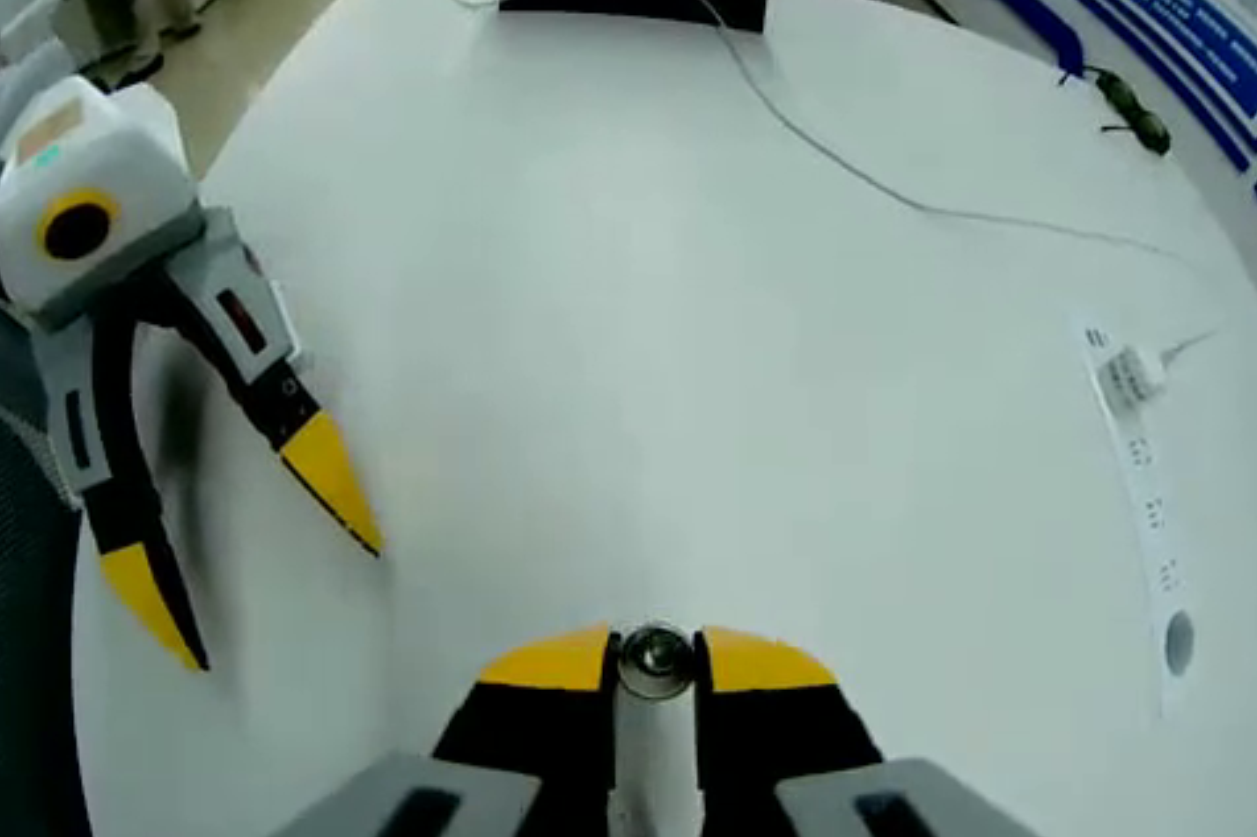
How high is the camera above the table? ~20 centimeters.
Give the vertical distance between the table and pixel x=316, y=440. ~4 centimeters.
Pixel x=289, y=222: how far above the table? ~0 centimeters.
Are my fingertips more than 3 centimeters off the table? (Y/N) Y.
